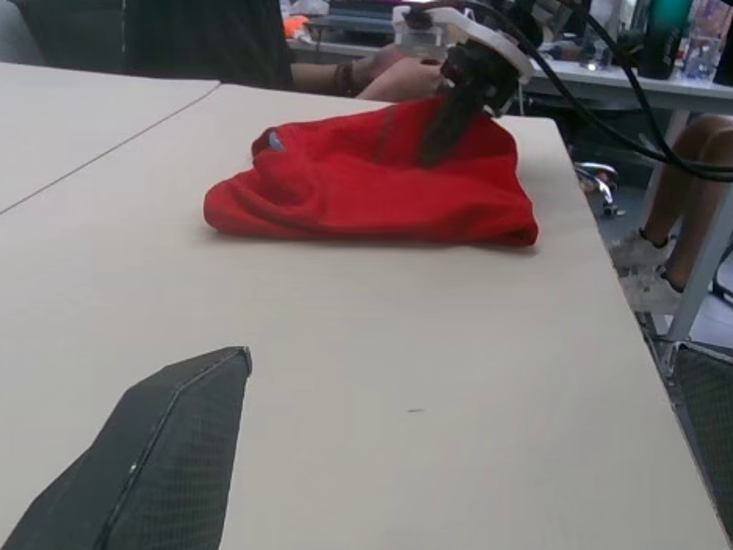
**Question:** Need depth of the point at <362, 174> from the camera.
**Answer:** Approx. 445 millimetres.

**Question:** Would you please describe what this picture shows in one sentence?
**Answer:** The picture shows a robotic gripper in contact with a bunched red fabric item on a light-coloured table, while people are partly visible behind it in a cluttered workspace.

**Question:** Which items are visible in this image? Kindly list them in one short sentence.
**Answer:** Visible are a red cloth, a pale table, a robotic arm with black cables, dark gripper fingers, and parts of people in the background.

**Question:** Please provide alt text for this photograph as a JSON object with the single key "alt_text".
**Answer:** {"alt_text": "A robotic arm with a dark gripper touching a folded red cloth on a pale tabletop, with dark gripper fingers at the edges of the view."}

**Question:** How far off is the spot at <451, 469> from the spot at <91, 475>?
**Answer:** Approx. 171 millimetres.

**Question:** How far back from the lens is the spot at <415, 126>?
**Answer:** Approx. 465 millimetres.

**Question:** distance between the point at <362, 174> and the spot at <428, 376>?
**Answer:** Approx. 216 millimetres.

